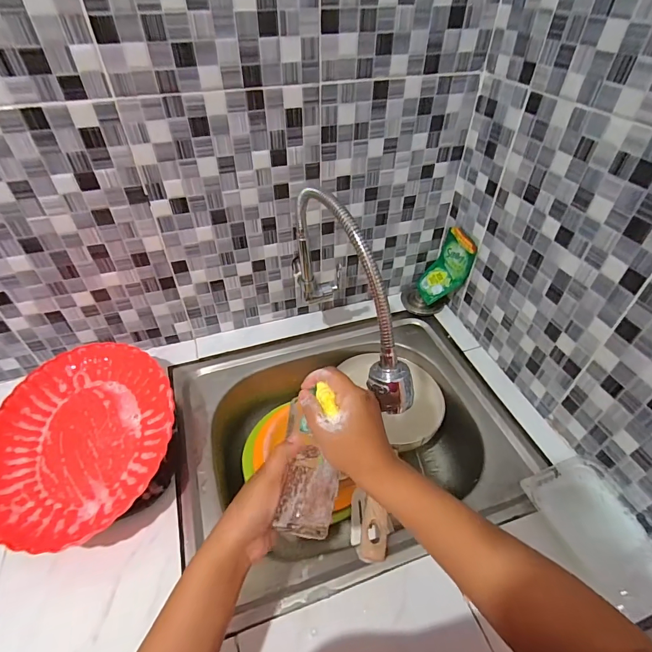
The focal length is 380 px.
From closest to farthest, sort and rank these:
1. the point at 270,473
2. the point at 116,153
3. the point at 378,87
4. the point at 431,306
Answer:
the point at 270,473, the point at 116,153, the point at 378,87, the point at 431,306

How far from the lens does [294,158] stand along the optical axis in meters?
0.545

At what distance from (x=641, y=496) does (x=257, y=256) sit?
0.618 meters

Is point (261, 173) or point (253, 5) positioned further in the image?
point (261, 173)

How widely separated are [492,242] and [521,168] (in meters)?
0.120

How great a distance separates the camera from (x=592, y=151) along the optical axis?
423 millimetres

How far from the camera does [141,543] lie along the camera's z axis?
460 millimetres

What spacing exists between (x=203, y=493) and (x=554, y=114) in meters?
0.657

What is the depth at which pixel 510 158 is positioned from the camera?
0.536 meters

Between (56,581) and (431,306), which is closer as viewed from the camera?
(56,581)

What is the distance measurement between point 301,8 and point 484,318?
521 mm

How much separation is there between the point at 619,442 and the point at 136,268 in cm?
70.3

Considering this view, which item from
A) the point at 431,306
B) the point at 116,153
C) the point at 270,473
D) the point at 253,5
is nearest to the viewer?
the point at 270,473

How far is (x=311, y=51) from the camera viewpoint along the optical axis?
46.5 centimetres

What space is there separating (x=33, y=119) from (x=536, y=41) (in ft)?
1.957

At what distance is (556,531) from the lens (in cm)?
45.2

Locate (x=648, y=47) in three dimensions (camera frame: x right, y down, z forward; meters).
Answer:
(0.301, -0.260, 0.353)

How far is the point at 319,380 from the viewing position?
15.31 inches

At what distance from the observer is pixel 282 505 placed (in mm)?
355

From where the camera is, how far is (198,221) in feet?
1.837

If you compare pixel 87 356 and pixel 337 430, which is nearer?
pixel 337 430

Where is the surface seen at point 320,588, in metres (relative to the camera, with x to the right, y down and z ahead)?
(-0.007, 0.301, 0.434)

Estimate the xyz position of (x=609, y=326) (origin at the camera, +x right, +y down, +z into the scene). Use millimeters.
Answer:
(337, 0, 449)
